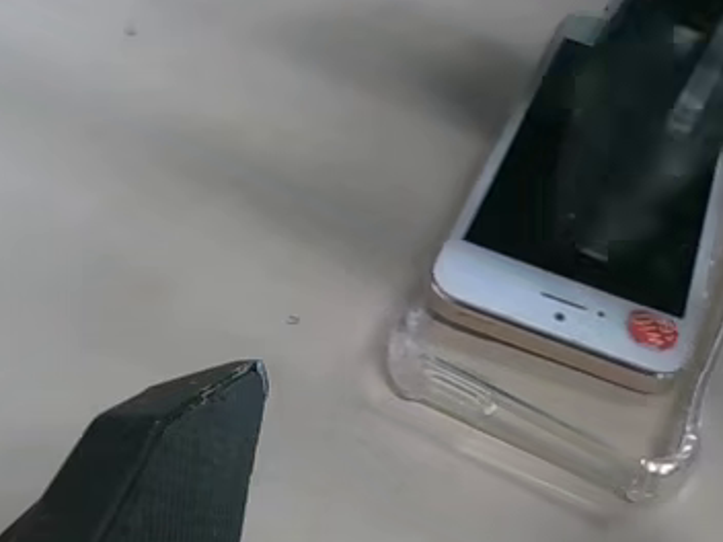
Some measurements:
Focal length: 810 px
Q: At what distance from the camera does the white smartphone near (584, 237) appear? Answer in a sentence.
A: The white smartphone near (584, 237) sits about 169 mm away.
Q: How far is the spot at (175, 220) from me, looking through this camera? Answer in a sentence.
A: That's 183 mm.
Q: How far away from the viewer does the spot at (331, 341) sit? Answer in a sentence.
A: It's about 161 mm away.
